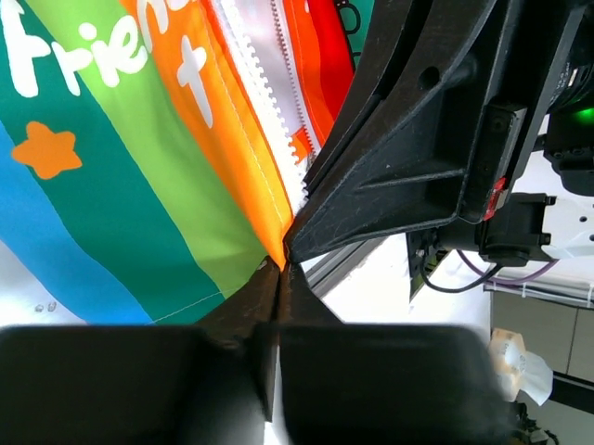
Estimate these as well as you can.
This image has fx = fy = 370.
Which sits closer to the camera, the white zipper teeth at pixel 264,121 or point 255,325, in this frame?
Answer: Point 255,325
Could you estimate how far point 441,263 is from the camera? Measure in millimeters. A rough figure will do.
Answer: Roughly 590 mm
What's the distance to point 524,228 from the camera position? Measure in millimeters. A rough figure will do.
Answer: Roughly 428 mm
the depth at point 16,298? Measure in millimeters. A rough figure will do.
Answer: Roughly 164 mm
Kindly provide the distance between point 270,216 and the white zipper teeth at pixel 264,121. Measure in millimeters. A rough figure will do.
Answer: Roughly 34 mm
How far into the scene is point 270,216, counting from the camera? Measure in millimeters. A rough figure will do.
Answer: Roughly 133 mm
